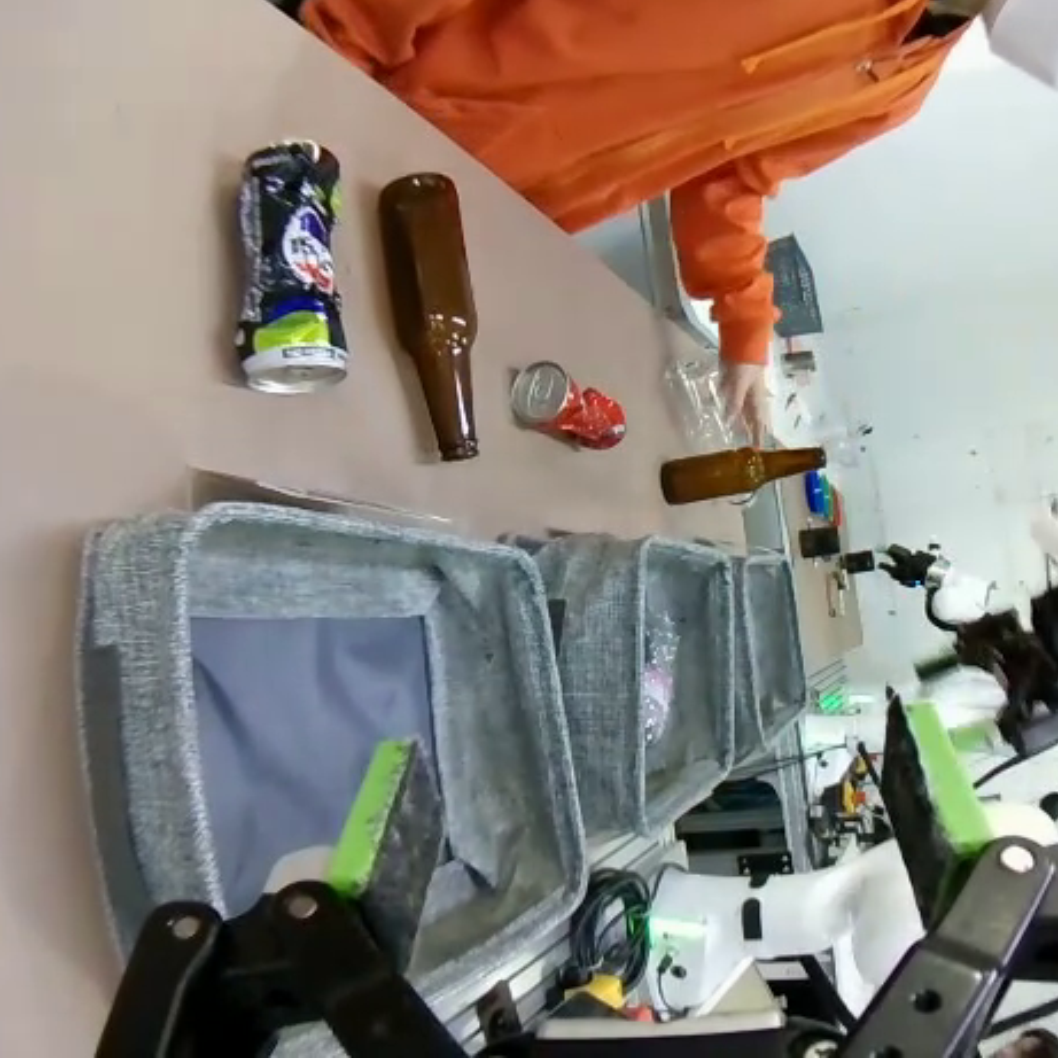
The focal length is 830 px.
An instruction says 'move ___ from the black can seen at (292, 340) to reach the crushed red can seen at (547, 402)' in the camera's view. Which word would make it wrong, right or left?
[1] right
[2] left

[2] left

Excluding the object nearer the left edge of the view, which one remains, the crushed red can seen at (547, 402) or the black can seen at (292, 340)?
[1] the black can
[2] the crushed red can

[2] the crushed red can

